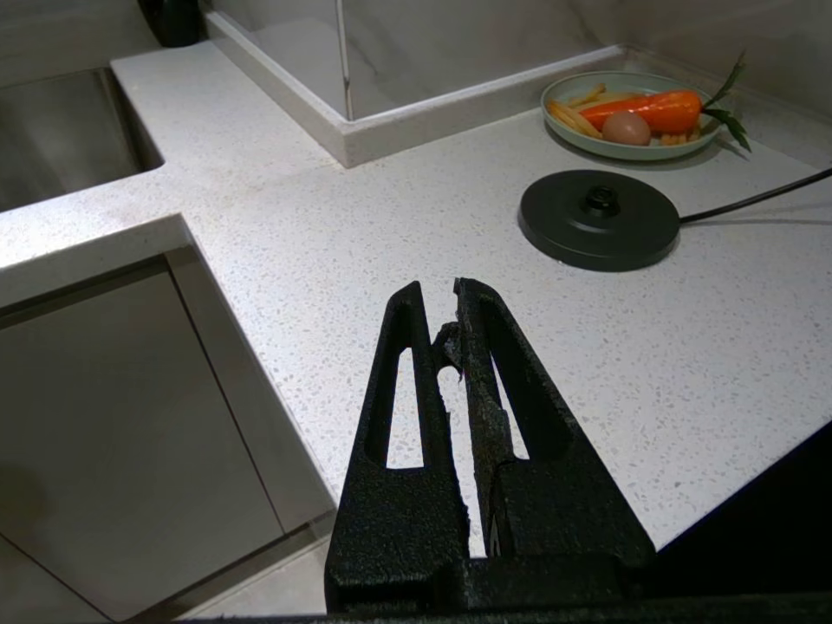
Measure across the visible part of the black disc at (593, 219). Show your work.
Physical span ≈ 14.0 cm
Opposite edges: (520, 205), (677, 235)
Span in pixels = √((677 − 520)² + (235 − 205)²) = 160 px
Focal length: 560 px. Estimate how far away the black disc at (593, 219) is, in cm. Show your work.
Depth = focal length × physical span / span in pixels = 560 × 14.0 / 160 = 49.0 cm
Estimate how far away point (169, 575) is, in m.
0.973
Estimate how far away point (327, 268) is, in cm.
49.2
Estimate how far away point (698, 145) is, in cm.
58.6
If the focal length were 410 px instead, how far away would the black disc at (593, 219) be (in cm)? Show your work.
Depth = focal length × physical span / span in pixels = 410 × 14.0 / 160 = 35.9 cm
